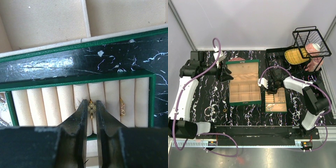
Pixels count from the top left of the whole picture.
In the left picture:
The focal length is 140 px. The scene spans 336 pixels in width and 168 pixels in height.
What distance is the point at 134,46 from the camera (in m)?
0.147

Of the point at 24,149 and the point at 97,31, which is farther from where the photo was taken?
the point at 97,31

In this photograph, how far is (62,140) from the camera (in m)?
0.041

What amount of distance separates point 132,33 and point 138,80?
0.066 meters

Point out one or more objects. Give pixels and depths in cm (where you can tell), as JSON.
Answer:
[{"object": "small tan tray", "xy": [151, 98], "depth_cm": 14.1}, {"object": "gold clover ring", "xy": [91, 108]}]

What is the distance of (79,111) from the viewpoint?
10.9cm

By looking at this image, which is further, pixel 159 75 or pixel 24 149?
pixel 159 75

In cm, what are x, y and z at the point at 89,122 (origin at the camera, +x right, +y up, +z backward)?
(0.6, -4.3, -15.1)

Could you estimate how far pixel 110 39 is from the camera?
0.088 metres

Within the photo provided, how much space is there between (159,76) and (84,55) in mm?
90

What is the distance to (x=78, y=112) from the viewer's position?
4.22 inches

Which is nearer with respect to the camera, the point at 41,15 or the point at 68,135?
the point at 68,135

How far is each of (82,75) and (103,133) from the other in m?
0.097

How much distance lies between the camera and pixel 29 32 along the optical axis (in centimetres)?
14.0

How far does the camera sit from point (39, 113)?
0.146 m

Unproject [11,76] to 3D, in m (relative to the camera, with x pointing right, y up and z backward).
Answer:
(-0.081, 0.008, -0.158)

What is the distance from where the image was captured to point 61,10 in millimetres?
135

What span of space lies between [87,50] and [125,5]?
58 millimetres
